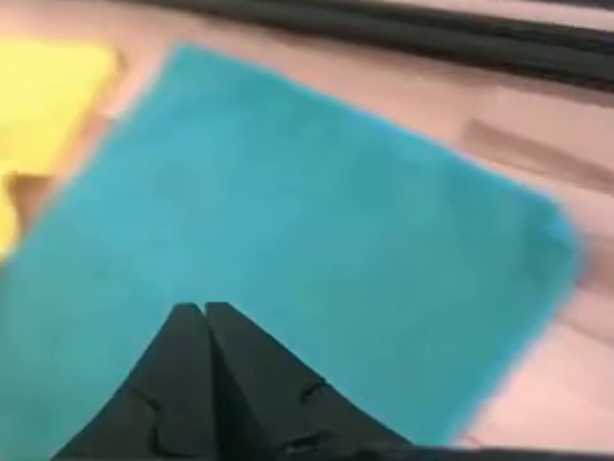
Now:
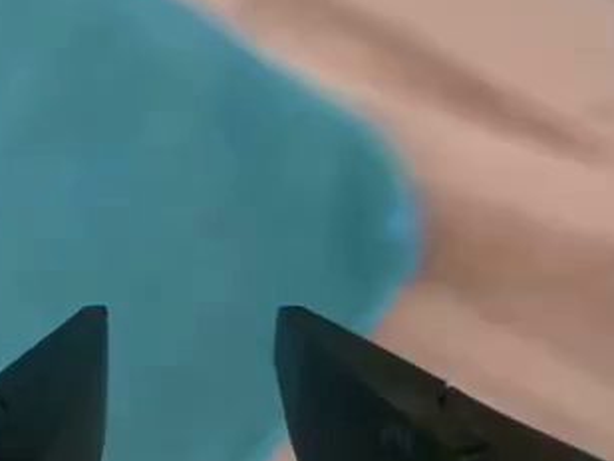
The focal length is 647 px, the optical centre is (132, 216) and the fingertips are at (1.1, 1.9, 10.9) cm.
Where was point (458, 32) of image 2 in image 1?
[601, 151]
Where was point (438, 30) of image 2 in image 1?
[588, 151]
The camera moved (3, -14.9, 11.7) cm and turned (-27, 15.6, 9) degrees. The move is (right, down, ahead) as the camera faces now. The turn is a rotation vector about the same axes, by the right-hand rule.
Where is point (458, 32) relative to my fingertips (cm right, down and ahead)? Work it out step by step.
Match in image 1: (601, 151)
Lens distortion: small
Corrected for the turn = (601, 151) rotated by (27, -15.6, -9) degrees = (390, -229)
Disparity in y = -229 - 32 = -261 px
Pixels from centre = -229 - 216 = -445 px
Depth = (focal length × move down - pixels from centre × move ahead) / disparity = (647 × (-14.9) - (-445) × 11.7) / (-261) = (-9640.3 - (-5206.5)) / (-261) = -4433.8 / (-261) = 17.0 cm
Right of the camera = (x - centre x) × depth / focal length = (458 - 132) × 17.0 / 647 = 8.6 cm
Down from the camera = (y - centre y) × depth / focal length = (32 - 216) × 17.0 / 647 = -4.8 cm
From the fingertips = (right, down, depth) - fingertips = (8.6, -4.8, 17.0) - (1.1, 1.9, 10.9) = (7.5, -6.7, 6.1) cm
Between the fingers? no
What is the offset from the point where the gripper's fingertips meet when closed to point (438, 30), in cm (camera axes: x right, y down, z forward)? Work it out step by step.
Match in image 1: (588, 151)
Lens distortion: small
Corrected for the turn = (588, 151) rotated by (27, -15.6, -9) degrees = (379, -228)
Disparity in y = -228 - 30 = -258 px
Pixels from centre = -228 - 216 = -444 px
Depth = (focal length × move down - pixels from centre × move ahead) / disparity = (647 × (-14.9) - (-444) × 11.7) / (-258) = (-9640.3 - (-5194.8)) / (-258) = -4445.5 / (-258) = 17.2 cm
Right of the camera = (x - centre x) × depth / focal length = (438 - 132) × 17.2 / 647 = 8.1 cm
Down from the camera = (y - centre y) × depth / focal length = (30 - 216) × 17.2 / 647 = -4.9 cm
From the fingertips = (right, down, depth) - fingertips = (8.1, -4.9, 17.2) - (1.1, 1.9, 10.9) = (7.0, -6.8, 6.3) cm
Between the fingers? no
